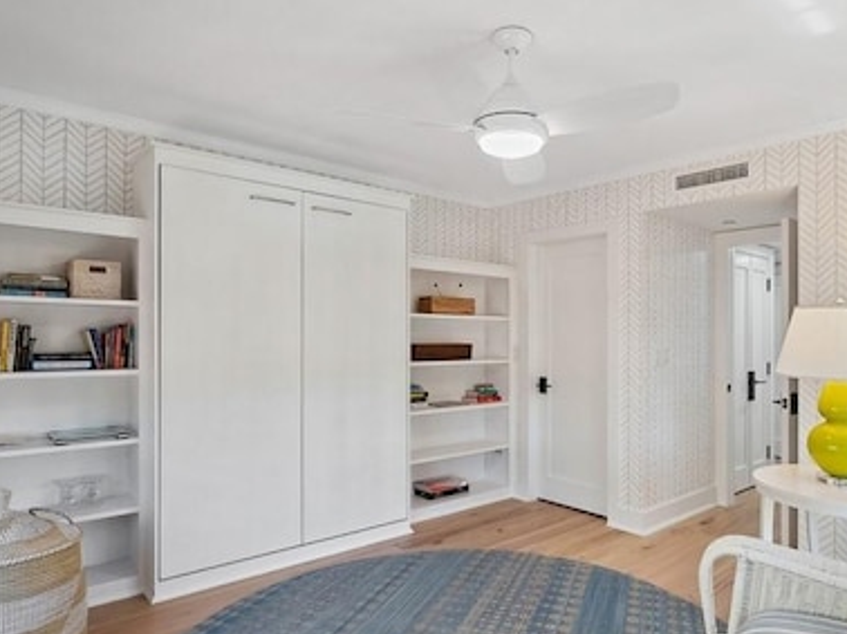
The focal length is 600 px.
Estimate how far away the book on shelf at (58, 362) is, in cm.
273.4
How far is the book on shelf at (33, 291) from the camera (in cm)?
261.9
